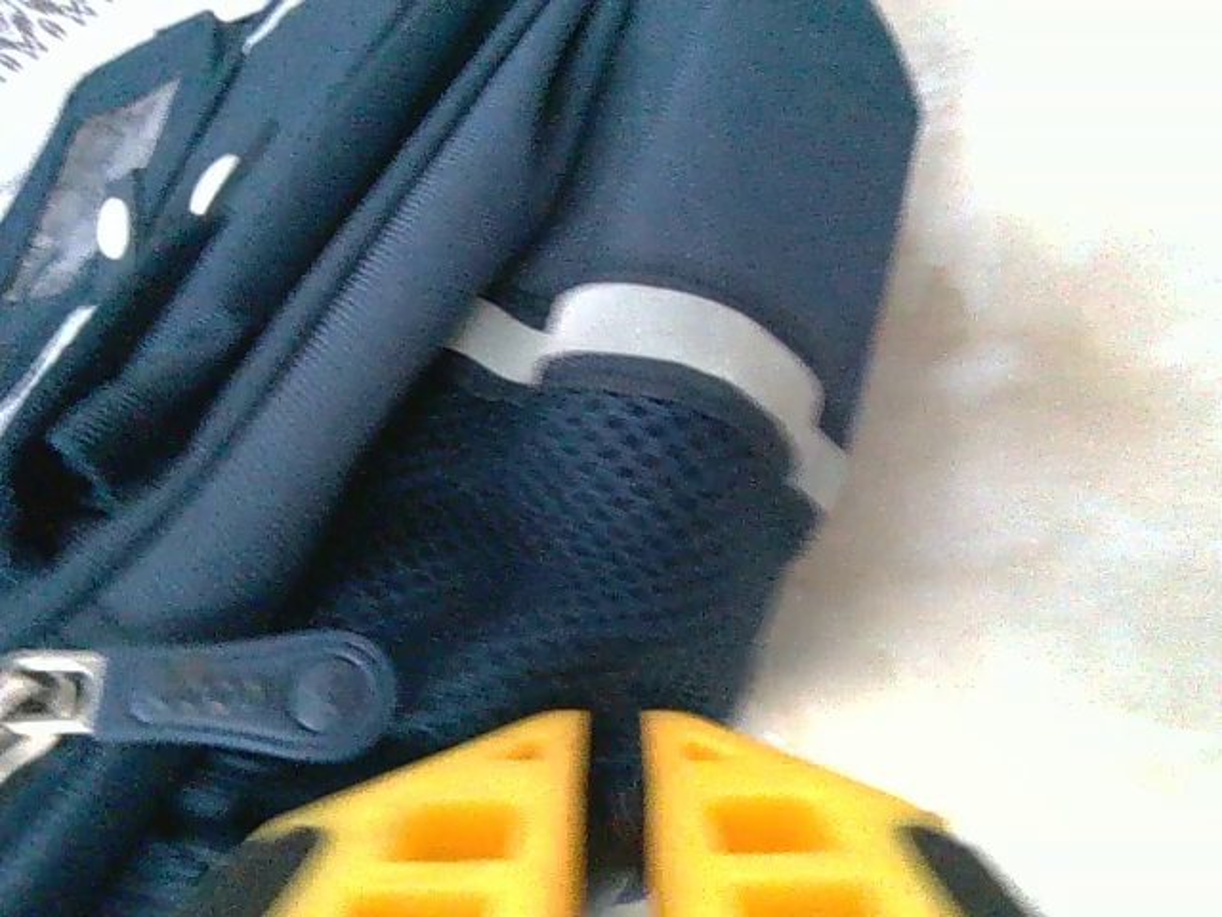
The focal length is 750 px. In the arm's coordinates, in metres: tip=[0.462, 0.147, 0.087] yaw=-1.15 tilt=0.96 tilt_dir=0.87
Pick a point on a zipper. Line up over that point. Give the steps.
Zipper: at (308, 696)
Where the gripper would land: (616, 750)
Error right in the image ~ -0.018 m
Error up in the image ~ 0.005 m
Image right, in the arm's axes = (cos(yaw), sin(yaw)) = (cos(-1.15), sin(-1.15)) = (0.408, -0.913)
Image up, in the arm's axes = (-sin(yaw), cos(yaw)) = (0.913, 0.408)
Move = error right * image right + error up * image up = -0.018 * (0.408, -0.913) + 0.005 * (0.913, 0.408) = (-0.003, 0.018) m
New position = tip + move = (0.462, 0.147) + (-0.003, 0.018) = (0.459, 0.165) m
Distance to move = sqrt((-0.003)**2 + 0.018**2) = 0.018 m
Lined up to begin with (within 0.02 m)? 0.018 < 0.02, so yes
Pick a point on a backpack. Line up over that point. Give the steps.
Backpack: at (440, 325)
Where the gripper would land: (616, 750)
Error right in the image ~ -0.012 m
Error up in the image ~ 0.054 m
Image right, in the arm's axes = (cos(yaw), sin(yaw)) = (cos(-1.15), sin(-1.15)) = (0.408, -0.913)
Image up, in the arm's axes = (-sin(yaw), cos(yaw)) = (0.913, 0.408)
Move = error right * image right + error up * image up = -0.012 * (0.408, -0.913) + 0.054 * (0.913, 0.408) = (0.044, 0.033) m
New position = tip + move = (0.462, 0.147) + (0.044, 0.033) = (0.506, 0.180) m
Distance to move = sqrt(0.044**2 + 0.033**2) = 0.055 m
Lined up to begin with (within 0.02 m)? 0.055 >= 0.02, so no
